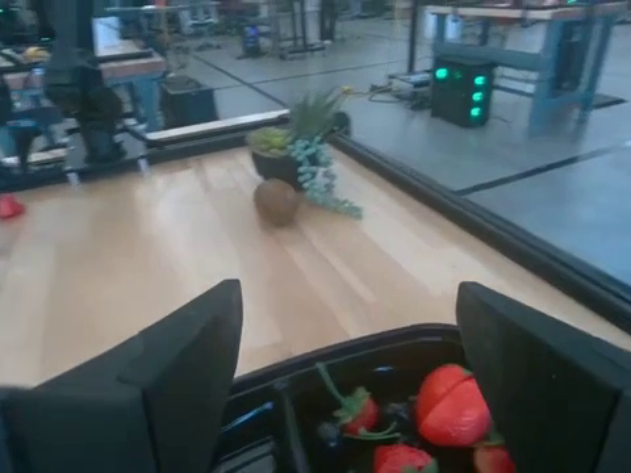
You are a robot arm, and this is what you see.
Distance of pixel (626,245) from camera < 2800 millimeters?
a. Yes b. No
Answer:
a. Yes
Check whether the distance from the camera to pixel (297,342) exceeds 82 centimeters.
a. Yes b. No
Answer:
b. No
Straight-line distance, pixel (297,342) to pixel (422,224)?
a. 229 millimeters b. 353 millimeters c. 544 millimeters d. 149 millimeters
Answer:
a. 229 millimeters
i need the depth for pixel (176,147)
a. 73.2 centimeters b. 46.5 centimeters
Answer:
a. 73.2 centimeters
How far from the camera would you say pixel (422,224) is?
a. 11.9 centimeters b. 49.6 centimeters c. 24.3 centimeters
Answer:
b. 49.6 centimeters
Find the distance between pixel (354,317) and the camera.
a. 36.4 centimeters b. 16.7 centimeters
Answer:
a. 36.4 centimeters
